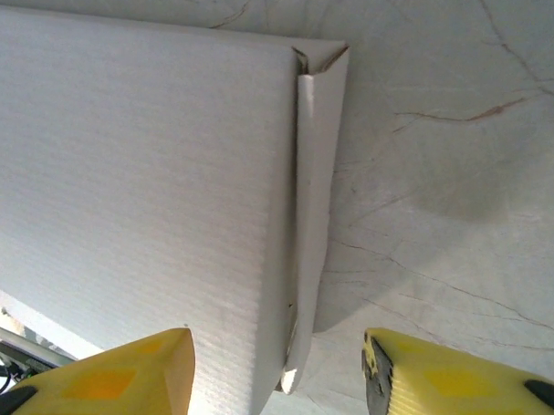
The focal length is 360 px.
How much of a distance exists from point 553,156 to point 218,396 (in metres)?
0.119

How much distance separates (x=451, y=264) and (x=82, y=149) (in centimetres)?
12.1

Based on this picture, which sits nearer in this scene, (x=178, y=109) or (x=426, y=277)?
(x=178, y=109)

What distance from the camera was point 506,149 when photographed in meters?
0.093

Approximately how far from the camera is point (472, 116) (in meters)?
0.092

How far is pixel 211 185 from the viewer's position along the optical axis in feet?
0.297

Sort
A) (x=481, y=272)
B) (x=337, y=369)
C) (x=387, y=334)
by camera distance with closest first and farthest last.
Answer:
(x=387, y=334) → (x=481, y=272) → (x=337, y=369)

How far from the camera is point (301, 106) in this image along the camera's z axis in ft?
0.251

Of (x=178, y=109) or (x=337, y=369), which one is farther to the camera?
(x=337, y=369)

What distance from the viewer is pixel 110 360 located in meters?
0.072

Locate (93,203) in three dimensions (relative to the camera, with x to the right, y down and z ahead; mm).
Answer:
(-58, -1, 112)

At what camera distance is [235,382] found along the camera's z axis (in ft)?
0.364

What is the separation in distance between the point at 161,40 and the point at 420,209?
0.087m

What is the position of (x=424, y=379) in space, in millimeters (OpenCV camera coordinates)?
(27, 32, 66)

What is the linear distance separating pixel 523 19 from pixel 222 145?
0.072 m

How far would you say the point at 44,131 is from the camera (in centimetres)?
11.2

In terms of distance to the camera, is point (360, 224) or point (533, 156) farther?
point (360, 224)

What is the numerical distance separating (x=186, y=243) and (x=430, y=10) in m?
0.085

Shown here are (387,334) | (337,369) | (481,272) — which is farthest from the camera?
(337,369)

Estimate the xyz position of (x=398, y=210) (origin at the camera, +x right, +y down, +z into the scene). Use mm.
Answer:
(39, 1, 115)

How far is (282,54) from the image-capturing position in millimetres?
75

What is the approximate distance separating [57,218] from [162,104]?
6.5 cm

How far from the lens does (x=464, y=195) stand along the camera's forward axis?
104mm
